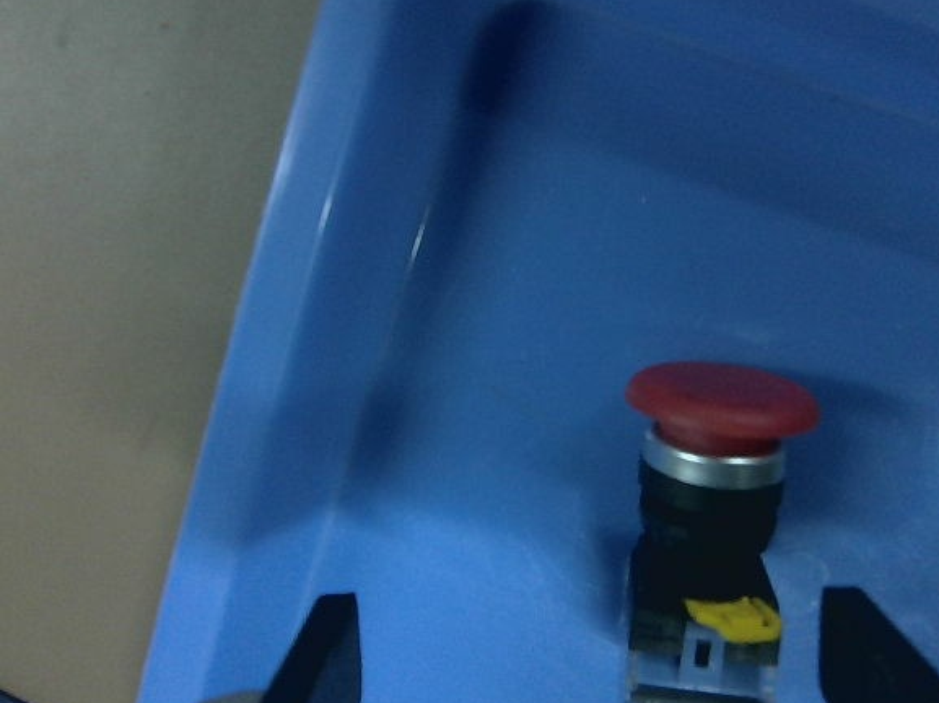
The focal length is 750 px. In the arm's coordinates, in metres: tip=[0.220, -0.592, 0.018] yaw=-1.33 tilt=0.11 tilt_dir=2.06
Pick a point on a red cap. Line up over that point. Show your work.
Red cap: at (710, 407)
Going straight down, the gripper lands at: (587, 555)
Error right in the picture ~ 0.026 m
Error up in the picture ~ 0.045 m
Picture right, in the arm's axes = (cos(yaw), sin(yaw)) = (cos(-1.33), sin(-1.33)) = (0.238, -0.971)
Picture up, in the arm's axes = (-sin(yaw), cos(yaw)) = (0.971, 0.238)
Move = error right * picture right + error up * picture up = 0.026 * (0.238, -0.971) + 0.045 * (0.971, 0.238) = (0.050, -0.015) m
Goal = tip + move = (0.220, -0.592) + (0.050, -0.015) = (0.270, -0.607) m
Distance to move = sqrt(0.050**2 + (-0.015)**2) = 0.052 m
Lined up before moving (within 0.02 m)? 0.052 >= 0.02, so no
